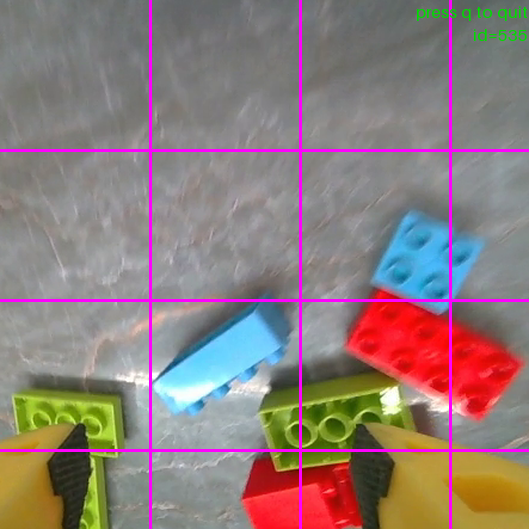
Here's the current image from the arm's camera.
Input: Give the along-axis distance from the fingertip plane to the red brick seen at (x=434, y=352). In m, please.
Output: Approx. 0.091 m
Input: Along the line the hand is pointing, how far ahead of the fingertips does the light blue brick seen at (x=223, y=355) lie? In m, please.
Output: Approx. 0.101 m
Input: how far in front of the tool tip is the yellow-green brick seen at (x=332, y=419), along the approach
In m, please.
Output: Approx. 0.098 m
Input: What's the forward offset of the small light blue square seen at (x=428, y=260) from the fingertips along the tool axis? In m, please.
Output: Approx. 0.102 m
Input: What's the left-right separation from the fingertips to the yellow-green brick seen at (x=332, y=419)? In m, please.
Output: 0.054 m right
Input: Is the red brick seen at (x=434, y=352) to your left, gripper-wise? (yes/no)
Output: No
